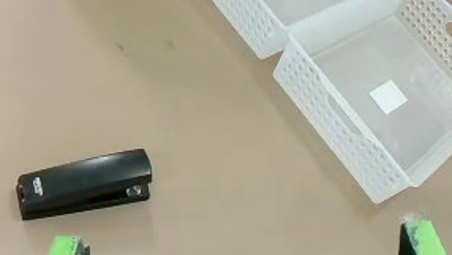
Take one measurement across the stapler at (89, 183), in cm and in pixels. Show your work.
Actual size ≈ 11.7 cm
Edge pixels: (16, 196), (152, 173)
Size in the image = sqrt((152 - 16)^2 + (196 - 173)^2) = 138 px
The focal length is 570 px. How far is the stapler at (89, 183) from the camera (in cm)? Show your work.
Distance from the camera = focal length * actual size / size in the image = 570 * 11.7 / 138 = 48.3 cm
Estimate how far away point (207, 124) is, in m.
0.60
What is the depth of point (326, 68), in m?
0.70
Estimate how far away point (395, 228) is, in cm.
60.2
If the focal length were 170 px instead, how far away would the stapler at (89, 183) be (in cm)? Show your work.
Distance from the camera = focal length * actual size / size in the image = 170 * 11.7 / 138 = 14.4 cm
